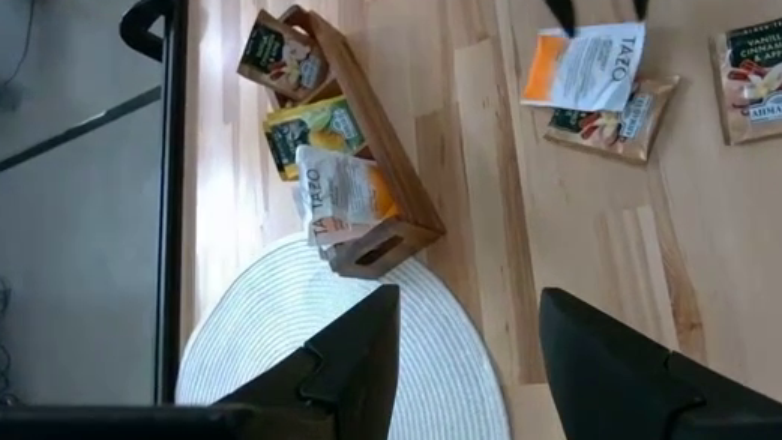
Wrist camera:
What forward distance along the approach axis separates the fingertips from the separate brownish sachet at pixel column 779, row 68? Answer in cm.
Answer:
22.1 centimeters
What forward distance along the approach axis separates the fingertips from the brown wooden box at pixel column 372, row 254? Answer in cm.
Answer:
25.2 centimeters
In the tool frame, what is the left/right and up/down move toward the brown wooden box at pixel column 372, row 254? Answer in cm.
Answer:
5.8 centimeters left and 9.3 centimeters down
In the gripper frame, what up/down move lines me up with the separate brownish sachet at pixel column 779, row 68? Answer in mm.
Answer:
47 millimeters up
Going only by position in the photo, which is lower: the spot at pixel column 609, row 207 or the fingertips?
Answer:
the fingertips
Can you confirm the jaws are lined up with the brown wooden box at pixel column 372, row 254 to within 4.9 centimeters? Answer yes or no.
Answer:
no
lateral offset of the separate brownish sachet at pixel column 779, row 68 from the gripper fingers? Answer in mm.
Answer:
205 millimeters right
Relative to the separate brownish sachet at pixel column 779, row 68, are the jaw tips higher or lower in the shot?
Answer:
lower
